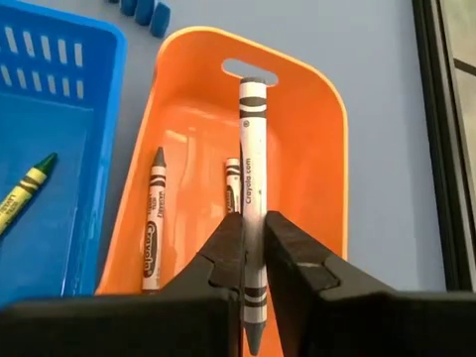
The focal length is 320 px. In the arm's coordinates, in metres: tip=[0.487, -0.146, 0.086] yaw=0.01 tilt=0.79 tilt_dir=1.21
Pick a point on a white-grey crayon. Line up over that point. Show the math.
White-grey crayon: pixel (251, 149)
Going straight down, the gripper lands at: (190, 261)
Offset right in the image ≈ -0.008 m (measured in the arm's xy plane; from this camera angle, the point appears right of the landing spot)
Offset up in the image ≈ 0.022 m
Image right, in the arm's axes = (cos(yaw), sin(yaw)) = (cos(0.01), sin(0.01)) = (1.000, 0.010)
Image up, in the arm's axes = (-sin(yaw), cos(yaw)) = (-0.010, 1.000)
Move = offset right × image right + offset up × image up = -0.008 × (1.000, 0.010) + 0.022 × (-0.010, 1.000) = (-0.008, 0.022) m
New position = tip + move = (0.487, -0.146) + (-0.008, 0.022) = (0.479, -0.124) m
Length of the move = √((-0.008)² + 0.022²) = 0.023 m
Already lined up (within 0.02 m)? 0.023 ≥ 0.02, so no
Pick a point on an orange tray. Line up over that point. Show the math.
Orange tray: pixel (303, 129)
Going straight down, the gripper lands at: (190, 261)
Offset right in the image ≈ 0.058 m
Offset up in the image ≈ 0.075 m
Image right, in the arm's axes = (cos(yaw), sin(yaw)) = (cos(0.01), sin(0.01)) = (1.000, 0.010)
Image up, in the arm's axes = (-sin(yaw), cos(yaw)) = (-0.010, 1.000)
Move = offset right × image right + offset up × image up = 0.058 × (1.000, 0.010) + 0.075 × (-0.010, 1.000) = (0.057, 0.076) m
New position = tip + move = (0.487, -0.146) + (0.057, 0.076) = (0.544, -0.070) m
Length of the move = √(0.057² + 0.076²) = 0.095 m
Already lined up (within 0.02 m)? 0.095 ≥ 0.02, so no
